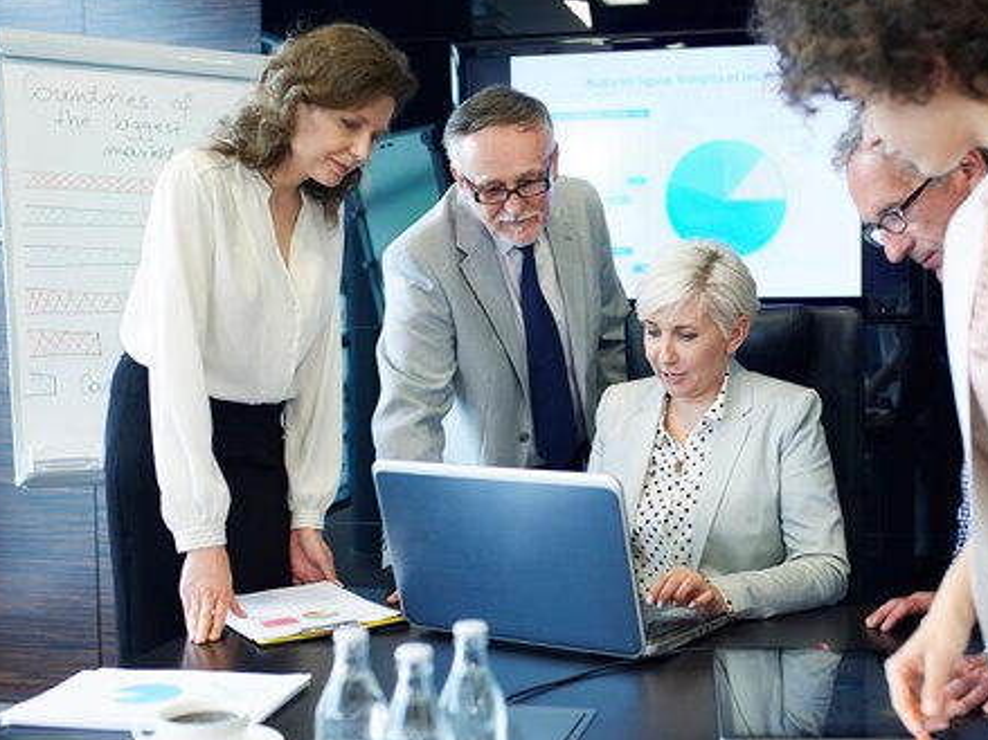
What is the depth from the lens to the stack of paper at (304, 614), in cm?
178.4
